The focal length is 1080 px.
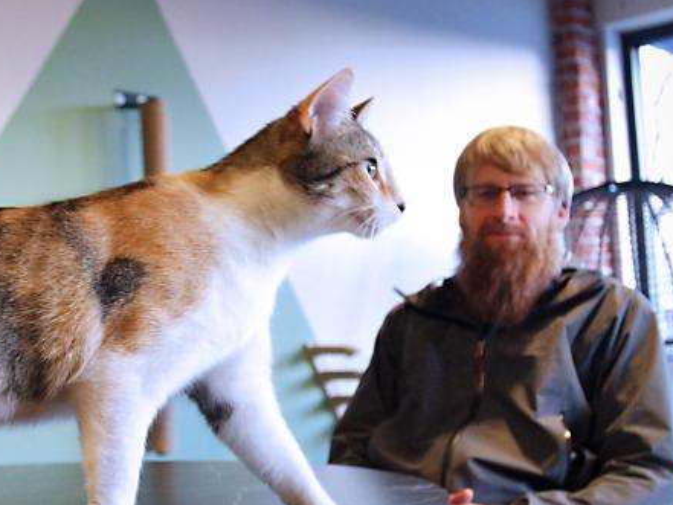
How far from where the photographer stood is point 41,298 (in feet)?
3.17

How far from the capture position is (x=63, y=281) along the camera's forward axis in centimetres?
98

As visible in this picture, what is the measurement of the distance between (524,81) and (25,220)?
4.14 metres

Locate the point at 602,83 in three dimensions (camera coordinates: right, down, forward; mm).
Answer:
(1238, -796, 5179)

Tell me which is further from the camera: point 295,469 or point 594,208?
point 594,208

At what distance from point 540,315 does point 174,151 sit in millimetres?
1956

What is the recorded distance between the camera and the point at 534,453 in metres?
1.68

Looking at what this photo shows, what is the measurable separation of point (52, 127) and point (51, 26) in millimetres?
308

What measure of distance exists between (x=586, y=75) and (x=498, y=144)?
342 cm

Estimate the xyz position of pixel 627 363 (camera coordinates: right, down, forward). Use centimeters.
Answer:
(44, 17, 170)

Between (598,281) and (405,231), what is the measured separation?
2430mm

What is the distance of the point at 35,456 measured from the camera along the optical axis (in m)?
3.00

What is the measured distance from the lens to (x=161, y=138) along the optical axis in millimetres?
3243

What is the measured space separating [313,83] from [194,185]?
2.87 m

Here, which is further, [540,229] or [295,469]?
[540,229]

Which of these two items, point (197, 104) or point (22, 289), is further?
point (197, 104)

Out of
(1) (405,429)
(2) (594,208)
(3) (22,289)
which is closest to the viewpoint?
(3) (22,289)

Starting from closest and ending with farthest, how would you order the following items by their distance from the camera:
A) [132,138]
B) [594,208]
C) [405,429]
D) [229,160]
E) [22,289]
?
[22,289], [229,160], [405,429], [132,138], [594,208]

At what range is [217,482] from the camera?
1.55 m

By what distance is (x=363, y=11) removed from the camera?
422cm

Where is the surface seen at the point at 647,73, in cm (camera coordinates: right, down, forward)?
(147, -85, 527)

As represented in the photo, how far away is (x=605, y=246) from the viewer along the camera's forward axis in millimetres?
4868

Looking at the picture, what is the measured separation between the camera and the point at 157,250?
1023 millimetres
